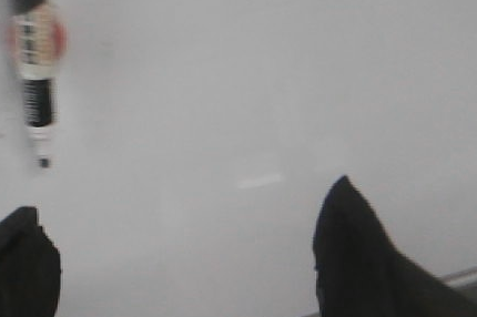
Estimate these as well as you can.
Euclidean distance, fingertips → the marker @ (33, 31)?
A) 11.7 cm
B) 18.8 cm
B) 18.8 cm
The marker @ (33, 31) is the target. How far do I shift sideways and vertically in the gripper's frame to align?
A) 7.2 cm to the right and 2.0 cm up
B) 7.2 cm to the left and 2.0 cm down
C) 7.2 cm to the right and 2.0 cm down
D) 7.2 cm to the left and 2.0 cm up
D) 7.2 cm to the left and 2.0 cm up
